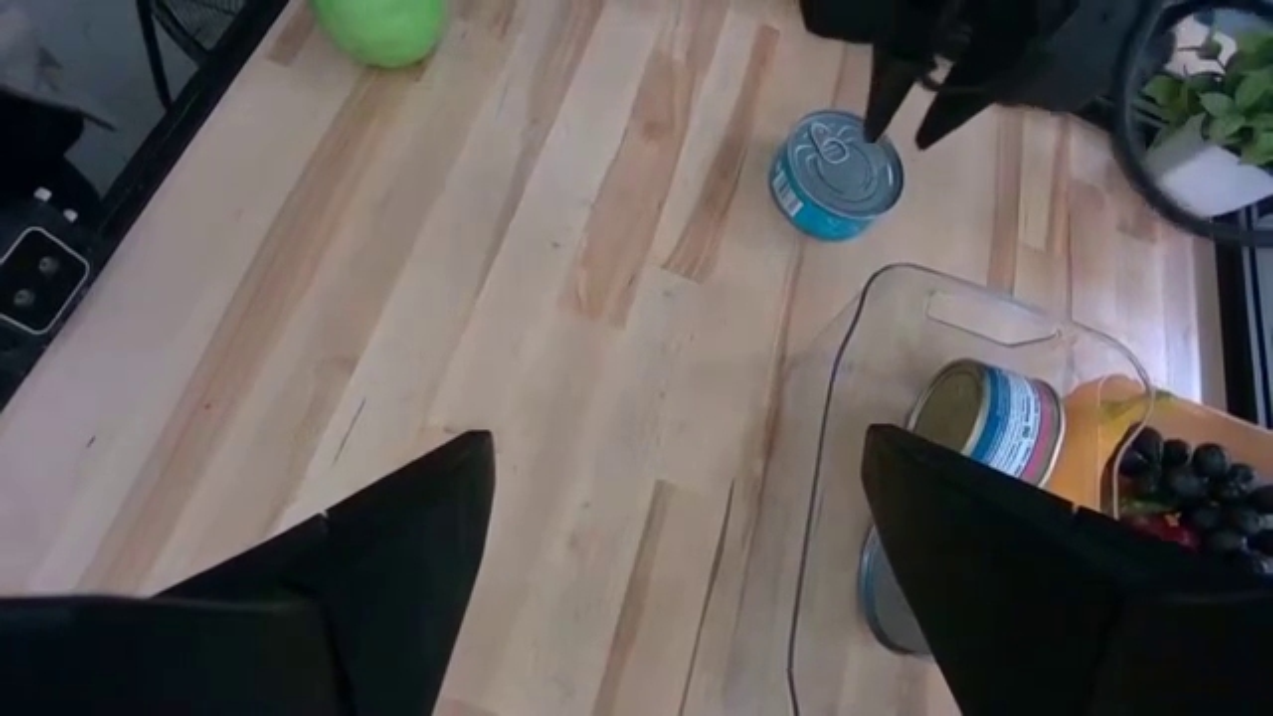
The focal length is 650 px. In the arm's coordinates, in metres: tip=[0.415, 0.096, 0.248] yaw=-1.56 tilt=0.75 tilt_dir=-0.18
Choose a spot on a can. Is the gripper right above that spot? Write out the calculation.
Can: pixel (838, 170)
Where the gripper would land: (572, 565)
Offset right in the image ~ 0.166 m
Offset up in the image ~ 0.251 m
Image right, in the arm's axes = (cos(yaw), sin(yaw)) = (cos(-1.56), sin(-1.56)) = (0.011, -1.000)
Image up, in the arm's axes = (-sin(yaw), cos(yaw)) = (1.000, 0.011)
Move = offset right * image right + offset up * image up = 0.166 * (0.011, -1.000) + 0.251 * (1.000, 0.011) = (0.253, -0.163) m
New position = tip + move = (0.415, 0.096) + (0.253, -0.163) = (0.668, -0.067) m
Distance to move = sqrt(0.253**2 + (-0.163)**2) = 0.301 m
Lined up (within 0.02 m)? 0.301 >= 0.02, so no
